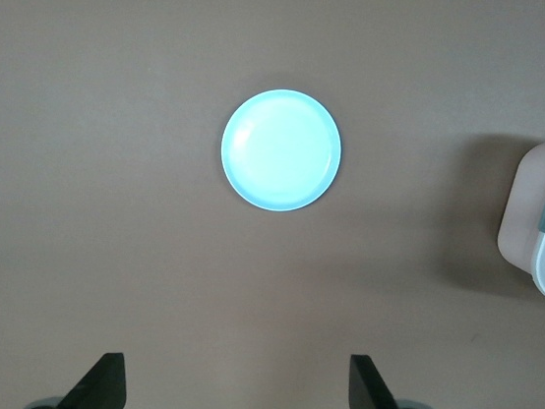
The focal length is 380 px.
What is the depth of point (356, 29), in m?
0.572
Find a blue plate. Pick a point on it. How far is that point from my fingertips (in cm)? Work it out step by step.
Where the fingertips would meet: at (236, 376), depth ≈ 16.4 cm
Blue plate: at (280, 151), depth ≈ 60.4 cm
Forward = object depth - fingertip depth = 60.4 - 16.4 = 44.0 cm
Right of the fingertips ≈ 4.2 cm
Down from the fingertips ≈ -19.0 cm
Straight-line distance = sqrt(forward^2 + right^2 + down^2) = sqrt(44.0^2 + 4.2^2 + (-19.0)^2) = 48.1 cm
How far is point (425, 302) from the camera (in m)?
0.643
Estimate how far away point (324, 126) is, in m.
0.591
